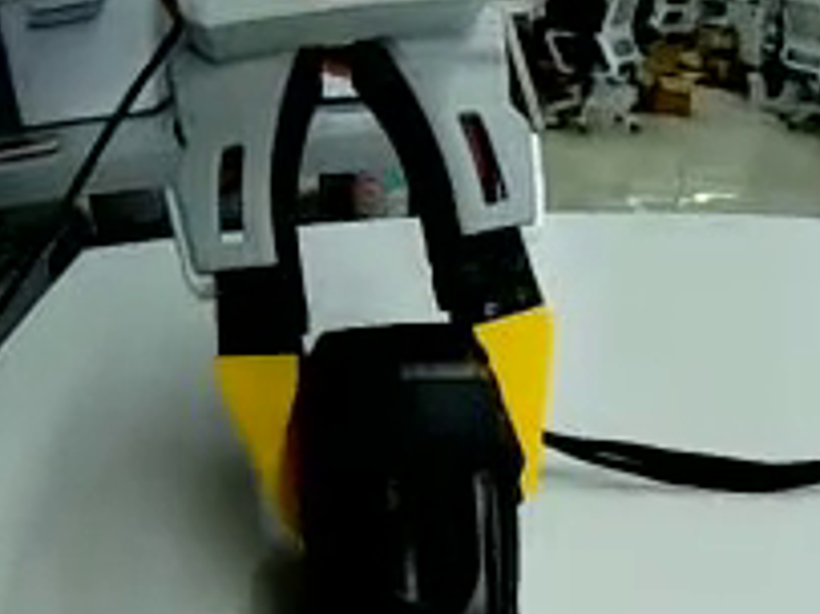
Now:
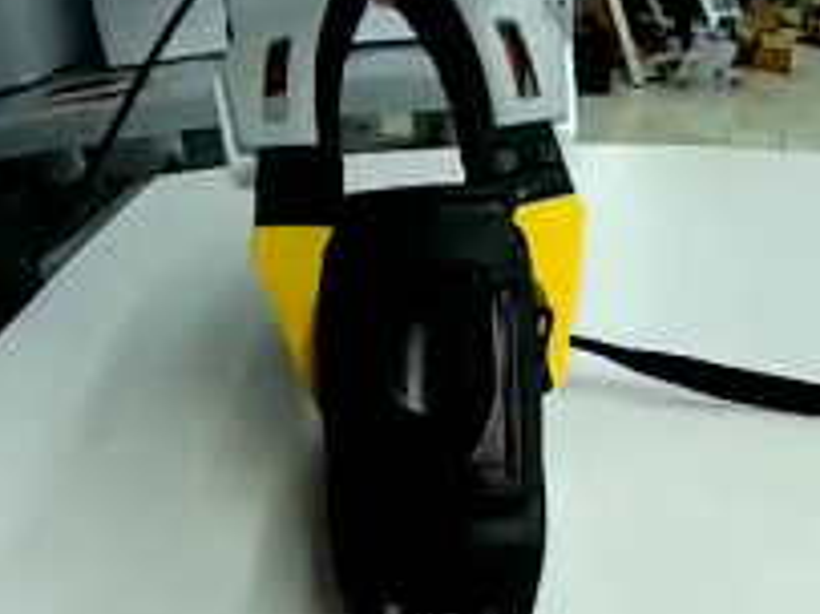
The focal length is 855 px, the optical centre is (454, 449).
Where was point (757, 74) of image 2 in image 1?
[657, 118]
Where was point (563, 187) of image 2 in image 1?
[532, 300]
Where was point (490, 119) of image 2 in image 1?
[457, 226]
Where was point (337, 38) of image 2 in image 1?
[291, 140]
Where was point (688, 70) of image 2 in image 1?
[589, 116]
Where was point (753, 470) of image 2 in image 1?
[699, 551]
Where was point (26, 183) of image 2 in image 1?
out of view
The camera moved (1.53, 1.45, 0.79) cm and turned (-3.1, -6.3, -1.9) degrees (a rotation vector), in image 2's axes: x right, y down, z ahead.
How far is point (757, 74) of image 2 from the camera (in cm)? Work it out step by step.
In image 1: (657, 118)
Lens distortion: too large to triangulate
Depth: about 424.3 cm
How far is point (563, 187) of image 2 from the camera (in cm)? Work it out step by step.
In image 1: (532, 300)
Lens distortion: too large to triangulate
Depth: about 21.8 cm
